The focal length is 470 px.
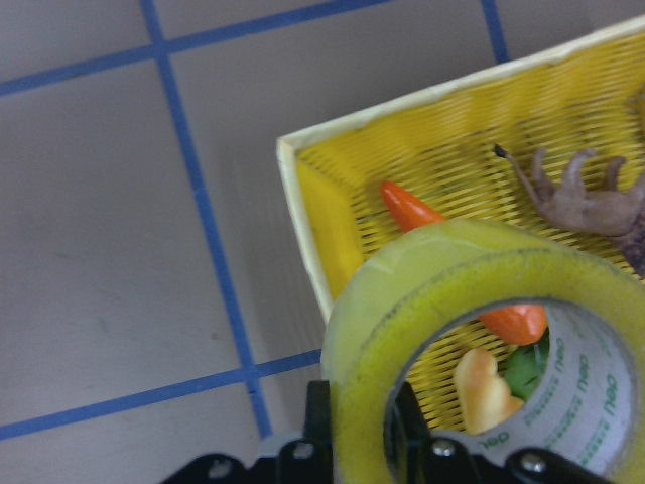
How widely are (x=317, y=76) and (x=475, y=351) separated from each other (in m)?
0.222

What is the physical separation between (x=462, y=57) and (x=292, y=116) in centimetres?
12.7

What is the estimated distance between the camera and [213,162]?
335 millimetres

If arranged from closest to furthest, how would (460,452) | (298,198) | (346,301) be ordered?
(460,452)
(346,301)
(298,198)

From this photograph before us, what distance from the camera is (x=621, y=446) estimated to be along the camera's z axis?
14.9cm

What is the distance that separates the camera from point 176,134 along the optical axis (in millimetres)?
334

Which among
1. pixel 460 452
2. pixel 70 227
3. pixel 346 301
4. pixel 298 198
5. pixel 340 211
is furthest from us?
pixel 70 227

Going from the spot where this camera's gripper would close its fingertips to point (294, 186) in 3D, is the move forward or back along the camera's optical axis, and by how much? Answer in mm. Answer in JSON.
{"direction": "forward", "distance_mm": 116}

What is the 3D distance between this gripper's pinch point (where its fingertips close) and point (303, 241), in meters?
0.129

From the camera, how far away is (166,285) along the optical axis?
338mm

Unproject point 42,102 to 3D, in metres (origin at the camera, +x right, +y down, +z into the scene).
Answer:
(-0.201, -0.099, 0.332)

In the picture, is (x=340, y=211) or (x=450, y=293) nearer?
(x=450, y=293)

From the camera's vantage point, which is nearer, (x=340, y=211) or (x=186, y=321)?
(x=340, y=211)

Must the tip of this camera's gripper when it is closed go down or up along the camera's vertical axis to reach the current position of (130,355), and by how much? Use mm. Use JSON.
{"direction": "down", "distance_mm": 24}

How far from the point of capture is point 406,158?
0.325 m

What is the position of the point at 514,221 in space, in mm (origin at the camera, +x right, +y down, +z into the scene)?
(132, -14, 327)

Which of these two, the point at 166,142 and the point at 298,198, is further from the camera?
the point at 166,142

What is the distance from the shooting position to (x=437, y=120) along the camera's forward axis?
29.5 cm

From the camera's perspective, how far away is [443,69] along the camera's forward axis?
1.093 ft

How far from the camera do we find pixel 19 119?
1.091 ft

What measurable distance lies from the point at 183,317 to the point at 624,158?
32.4cm

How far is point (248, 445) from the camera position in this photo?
34.2 centimetres

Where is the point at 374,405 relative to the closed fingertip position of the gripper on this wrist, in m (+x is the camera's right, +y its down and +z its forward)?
(0.002, -0.011, -0.027)

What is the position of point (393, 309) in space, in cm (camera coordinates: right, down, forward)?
(1.9, 1.9, 13.0)

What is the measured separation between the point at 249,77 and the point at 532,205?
21.8 cm

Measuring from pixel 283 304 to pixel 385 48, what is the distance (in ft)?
0.642

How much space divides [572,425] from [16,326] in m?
0.356
